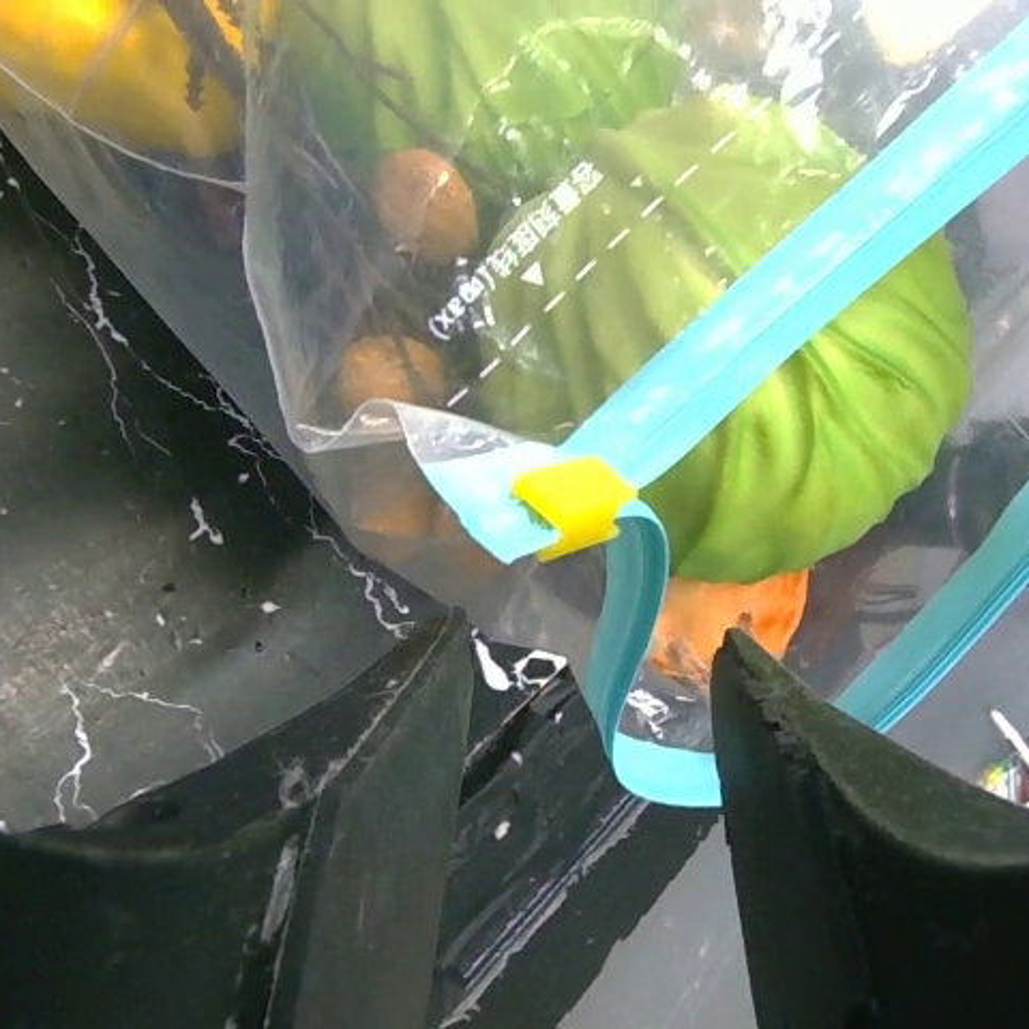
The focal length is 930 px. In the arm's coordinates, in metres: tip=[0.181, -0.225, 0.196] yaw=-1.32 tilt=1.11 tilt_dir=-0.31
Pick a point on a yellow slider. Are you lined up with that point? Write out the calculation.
Yellow slider: at (575, 498)
Spot straight below the gripper: (151, 580)
Offset right in the picture ~ -0.029 m (as if seen from straight overhead; perspective puts the point's pixel right of the landing spot)
Offset up in the picture ~ 0.022 m
Picture right, in the arm's axes = (cos(yaw), sin(yaw)) = (cos(-1.32), sin(-1.32)) = (0.248, -0.969)
Picture up, in the arm's axes = (-sin(yaw), cos(yaw)) = (0.969, 0.248)
Move = offset right * picture right + offset up * picture up = -0.029 * (0.248, -0.969) + 0.022 * (0.969, 0.248) = (0.014, 0.034) m
Goal = tip + move = (0.181, -0.225) + (0.014, 0.034) = (0.195, -0.191) m
Distance to move = sqrt(0.014**2 + 0.034**2) = 0.037 m
Lined up (within 0.02 m)? 0.037 >= 0.02, so no
